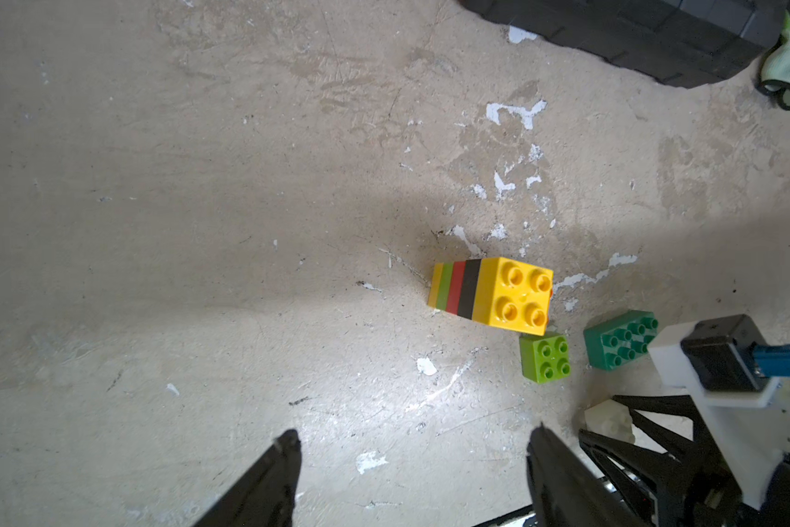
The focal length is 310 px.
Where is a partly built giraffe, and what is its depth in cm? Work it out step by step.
Position in the image: (490, 298)
Edges: (483, 324), (500, 257)
Span in the image = √((500 - 483)² + (324 - 257)²) = 69 px
Actual span ≈ 3.1 cm
Depth = focal length × actual span / span in the image = 310 × 3.1 / 69 = 13.9 cm
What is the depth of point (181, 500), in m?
0.192
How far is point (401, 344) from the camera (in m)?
0.232
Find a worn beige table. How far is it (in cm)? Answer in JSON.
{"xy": [222, 239], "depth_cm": 19.9}
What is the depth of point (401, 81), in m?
0.235
